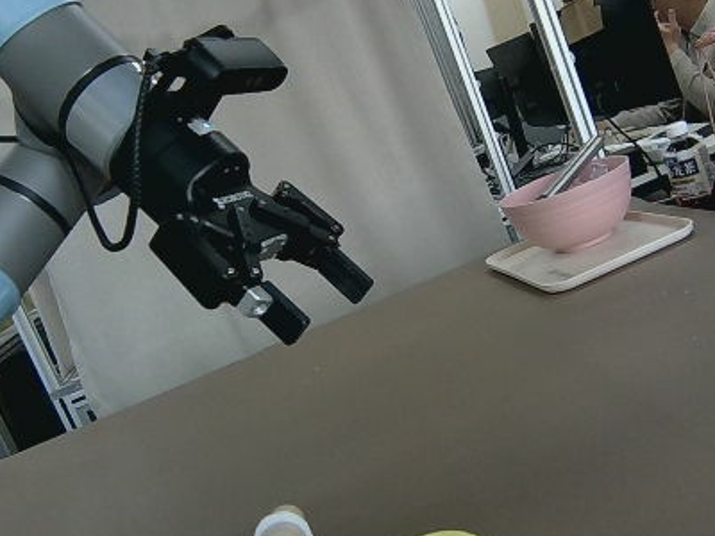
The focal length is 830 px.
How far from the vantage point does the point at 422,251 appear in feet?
6.480

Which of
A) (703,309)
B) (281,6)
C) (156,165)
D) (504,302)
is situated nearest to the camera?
(156,165)

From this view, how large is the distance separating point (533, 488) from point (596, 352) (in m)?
0.232

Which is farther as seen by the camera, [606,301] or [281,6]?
[281,6]

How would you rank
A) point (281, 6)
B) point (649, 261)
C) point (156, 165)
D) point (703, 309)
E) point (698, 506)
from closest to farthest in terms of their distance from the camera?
point (698, 506) → point (156, 165) → point (703, 309) → point (649, 261) → point (281, 6)

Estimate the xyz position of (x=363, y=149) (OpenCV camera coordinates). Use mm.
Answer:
(15, -281, 1948)

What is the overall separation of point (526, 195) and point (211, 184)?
2.747 ft

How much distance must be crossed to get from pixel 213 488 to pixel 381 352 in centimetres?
30.8

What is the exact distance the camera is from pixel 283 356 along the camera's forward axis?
1293 millimetres

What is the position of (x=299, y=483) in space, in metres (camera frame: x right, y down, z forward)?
(-0.055, 0.205, 0.795)

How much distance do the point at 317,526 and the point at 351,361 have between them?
429 millimetres

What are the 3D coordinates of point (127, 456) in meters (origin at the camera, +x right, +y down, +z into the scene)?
(-0.300, 0.247, 1.107)

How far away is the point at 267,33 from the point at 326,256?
1423mm

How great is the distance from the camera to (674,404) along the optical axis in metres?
0.639

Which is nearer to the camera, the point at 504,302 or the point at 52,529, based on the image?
the point at 52,529

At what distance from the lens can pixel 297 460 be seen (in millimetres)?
853

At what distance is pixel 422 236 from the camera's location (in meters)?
1.972

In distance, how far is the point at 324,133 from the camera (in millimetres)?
1941

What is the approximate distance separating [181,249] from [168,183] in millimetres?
44

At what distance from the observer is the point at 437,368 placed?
3.092ft

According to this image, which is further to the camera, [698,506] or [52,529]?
[52,529]

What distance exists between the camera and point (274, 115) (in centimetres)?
193.3

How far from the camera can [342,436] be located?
86.2 cm
